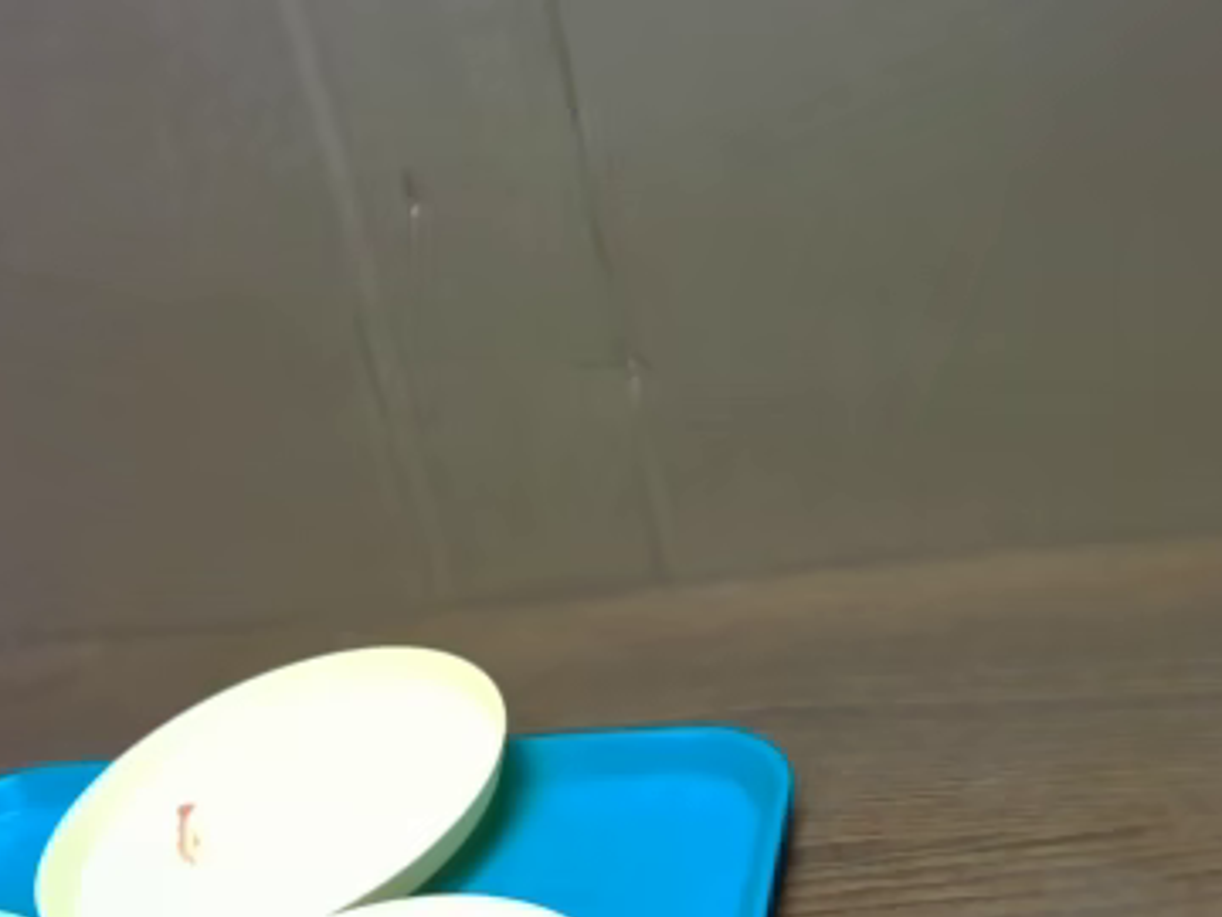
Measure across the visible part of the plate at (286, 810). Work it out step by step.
True size ≈ 18.1 cm
Edges: (37, 885), (503, 726)
Size in pixels = √((503 − 37)² + (885 − 726)²) = 492 px
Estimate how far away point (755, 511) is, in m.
0.621
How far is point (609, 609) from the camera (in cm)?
63.1
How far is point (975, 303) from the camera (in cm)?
55.7
